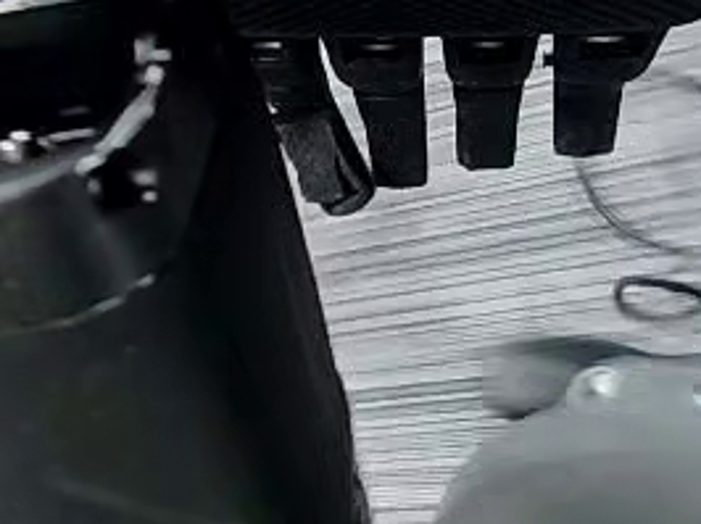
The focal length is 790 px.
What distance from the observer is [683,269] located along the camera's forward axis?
56.6 cm

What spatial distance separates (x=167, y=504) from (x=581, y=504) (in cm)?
8.9

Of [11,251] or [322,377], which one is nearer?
[11,251]

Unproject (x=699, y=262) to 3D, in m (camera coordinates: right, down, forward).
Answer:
(0.251, 0.000, 0.562)

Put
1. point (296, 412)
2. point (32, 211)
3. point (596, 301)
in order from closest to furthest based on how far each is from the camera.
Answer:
point (32, 211), point (296, 412), point (596, 301)

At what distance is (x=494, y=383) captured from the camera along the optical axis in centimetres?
61.5

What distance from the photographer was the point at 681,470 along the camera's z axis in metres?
0.137

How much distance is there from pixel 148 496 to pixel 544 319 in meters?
0.553

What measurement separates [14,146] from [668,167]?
0.573 metres

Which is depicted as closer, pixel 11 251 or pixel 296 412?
pixel 11 251

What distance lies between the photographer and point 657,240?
573 mm

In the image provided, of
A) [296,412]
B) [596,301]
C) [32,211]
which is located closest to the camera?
[32,211]

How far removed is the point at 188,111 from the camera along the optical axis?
61 mm

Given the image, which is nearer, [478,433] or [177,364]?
[177,364]

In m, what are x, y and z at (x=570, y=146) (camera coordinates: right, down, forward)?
(0.038, -0.020, 0.134)

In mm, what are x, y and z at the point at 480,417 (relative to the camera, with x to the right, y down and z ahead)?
(101, 120, 618)

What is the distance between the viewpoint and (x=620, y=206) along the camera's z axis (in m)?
0.582

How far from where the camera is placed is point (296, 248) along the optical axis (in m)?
0.077

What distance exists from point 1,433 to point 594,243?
562 mm

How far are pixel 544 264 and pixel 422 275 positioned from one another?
9.7 centimetres

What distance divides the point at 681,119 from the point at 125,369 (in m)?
0.577

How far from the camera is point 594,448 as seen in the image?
154 mm

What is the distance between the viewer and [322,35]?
0.238 ft
